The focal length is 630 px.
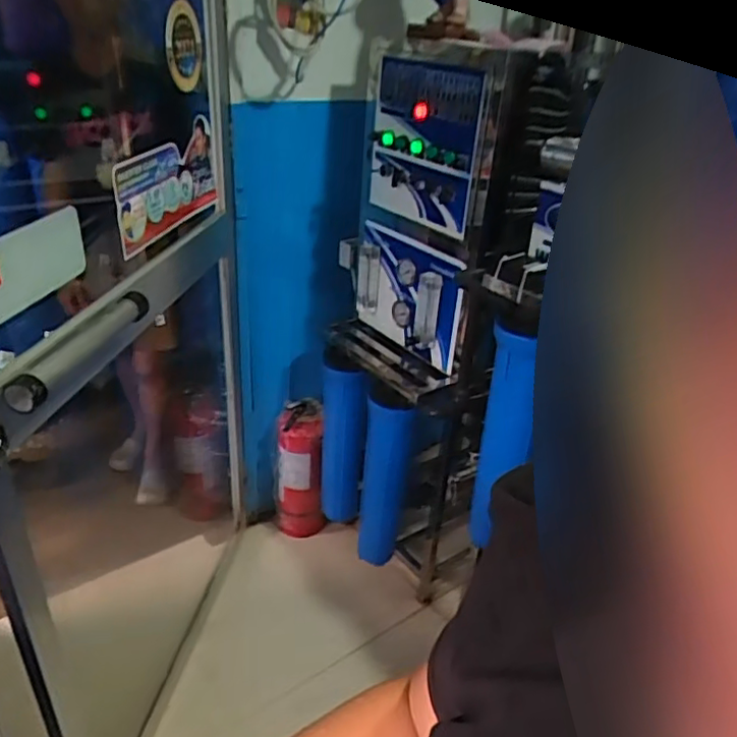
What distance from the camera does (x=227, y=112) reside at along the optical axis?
138.2 centimetres

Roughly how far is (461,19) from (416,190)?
362mm

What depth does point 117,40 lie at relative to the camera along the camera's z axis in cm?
171.0

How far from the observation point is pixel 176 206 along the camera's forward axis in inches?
47.52

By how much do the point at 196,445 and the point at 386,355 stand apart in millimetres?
665

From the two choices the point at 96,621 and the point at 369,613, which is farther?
the point at 369,613

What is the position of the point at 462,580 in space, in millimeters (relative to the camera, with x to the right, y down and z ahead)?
(274, 619, 1841)

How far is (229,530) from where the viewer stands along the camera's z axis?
75.15 inches

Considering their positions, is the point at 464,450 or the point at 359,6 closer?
the point at 359,6

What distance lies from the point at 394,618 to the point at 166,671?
600mm

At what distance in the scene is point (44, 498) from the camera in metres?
2.046

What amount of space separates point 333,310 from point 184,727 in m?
1.041

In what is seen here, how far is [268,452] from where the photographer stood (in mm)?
1857

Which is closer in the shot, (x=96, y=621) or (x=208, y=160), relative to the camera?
(x=208, y=160)

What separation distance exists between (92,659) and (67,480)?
30.96 inches

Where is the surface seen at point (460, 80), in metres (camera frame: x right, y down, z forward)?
(0.174, -0.543, 1.192)

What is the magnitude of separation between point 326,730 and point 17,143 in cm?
187.5

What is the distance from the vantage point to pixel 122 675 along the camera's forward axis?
148.6cm

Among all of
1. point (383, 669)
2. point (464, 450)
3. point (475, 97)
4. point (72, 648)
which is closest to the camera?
point (475, 97)

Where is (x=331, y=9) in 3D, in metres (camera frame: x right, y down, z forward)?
(-0.076, -0.735, 1.294)

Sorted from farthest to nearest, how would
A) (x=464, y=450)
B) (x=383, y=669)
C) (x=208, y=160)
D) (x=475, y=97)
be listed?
(x=464, y=450) > (x=383, y=669) > (x=208, y=160) > (x=475, y=97)

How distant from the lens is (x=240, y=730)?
55.69 inches

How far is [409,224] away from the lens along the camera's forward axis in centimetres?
144.4
